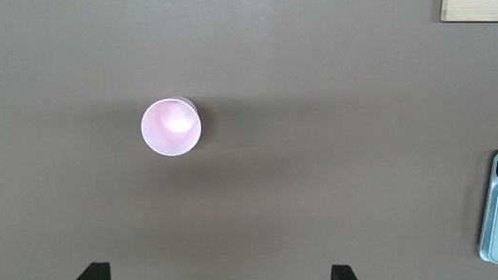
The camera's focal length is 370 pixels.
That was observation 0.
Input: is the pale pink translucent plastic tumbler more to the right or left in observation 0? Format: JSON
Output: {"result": "left"}
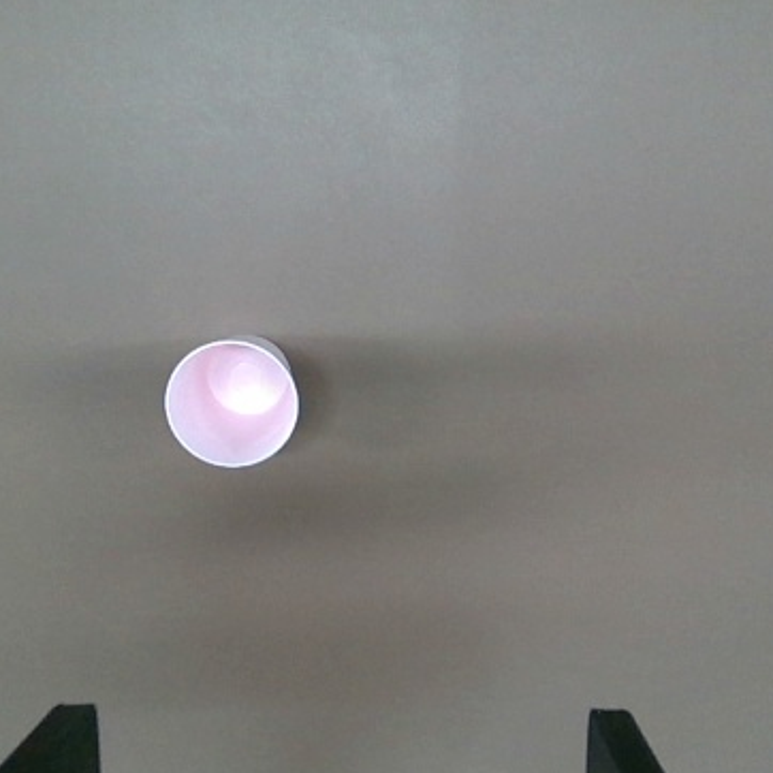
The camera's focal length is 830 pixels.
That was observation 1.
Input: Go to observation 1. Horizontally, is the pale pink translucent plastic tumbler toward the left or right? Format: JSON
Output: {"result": "left"}
